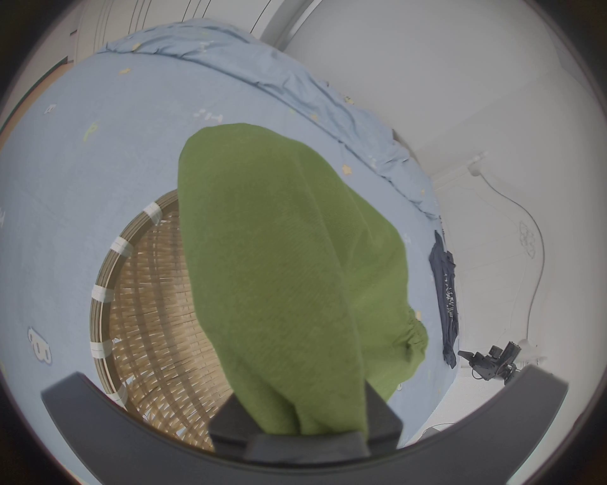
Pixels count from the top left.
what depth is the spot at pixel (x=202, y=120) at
That's 8.0 inches.

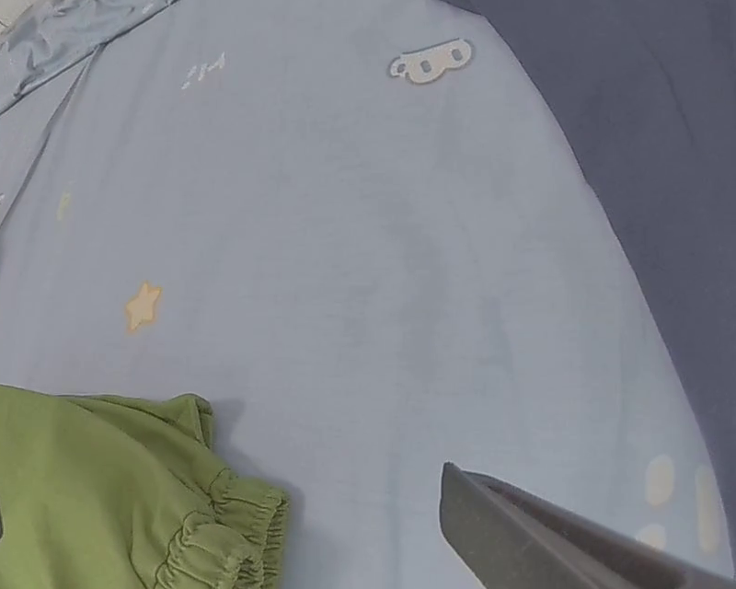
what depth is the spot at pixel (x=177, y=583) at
That's 6.0 inches.

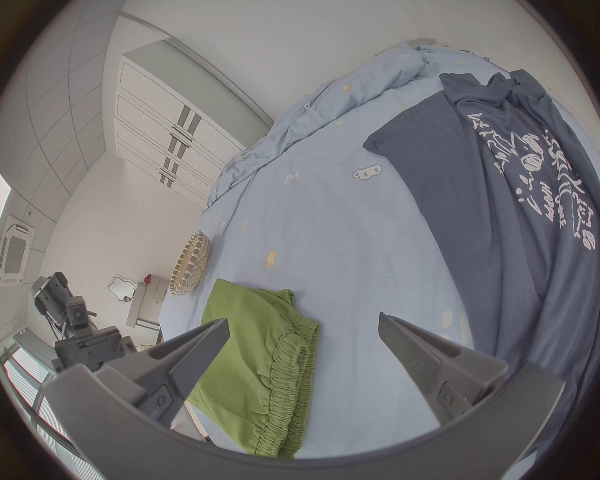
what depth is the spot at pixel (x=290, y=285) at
That's 9.8 inches.

